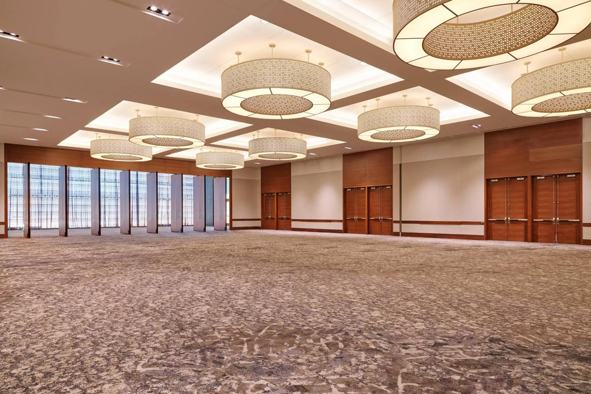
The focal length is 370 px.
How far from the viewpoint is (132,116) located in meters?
13.8

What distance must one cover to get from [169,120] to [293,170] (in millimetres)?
12210

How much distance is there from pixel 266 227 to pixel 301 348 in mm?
21896

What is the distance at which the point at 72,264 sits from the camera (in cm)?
758

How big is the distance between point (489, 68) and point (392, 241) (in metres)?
6.68

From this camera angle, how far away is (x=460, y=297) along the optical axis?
4539 mm

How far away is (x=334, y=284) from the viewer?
5.38 m

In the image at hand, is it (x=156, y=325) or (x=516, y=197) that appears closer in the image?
(x=156, y=325)

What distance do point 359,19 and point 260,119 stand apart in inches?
249

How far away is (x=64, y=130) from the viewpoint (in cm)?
1420

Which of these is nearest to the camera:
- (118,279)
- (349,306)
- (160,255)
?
(349,306)

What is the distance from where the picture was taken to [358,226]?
19359 mm

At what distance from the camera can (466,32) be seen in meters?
5.45

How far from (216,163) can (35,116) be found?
6.79 metres

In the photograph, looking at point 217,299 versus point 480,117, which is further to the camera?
point 480,117

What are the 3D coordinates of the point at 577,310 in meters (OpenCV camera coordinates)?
(3.01, 1.21, 3.99)

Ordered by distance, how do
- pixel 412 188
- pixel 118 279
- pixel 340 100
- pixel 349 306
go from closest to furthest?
1. pixel 349 306
2. pixel 118 279
3. pixel 340 100
4. pixel 412 188

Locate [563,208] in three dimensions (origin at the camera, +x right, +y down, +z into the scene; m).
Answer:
(9.30, 0.40, 12.99)

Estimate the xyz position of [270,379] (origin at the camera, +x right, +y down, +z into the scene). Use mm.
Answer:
(-158, 1158, 2379)

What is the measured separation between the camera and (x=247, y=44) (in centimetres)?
816

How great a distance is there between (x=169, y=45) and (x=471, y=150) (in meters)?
12.5

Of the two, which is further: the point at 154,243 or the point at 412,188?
the point at 412,188

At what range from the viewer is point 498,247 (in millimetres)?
11391
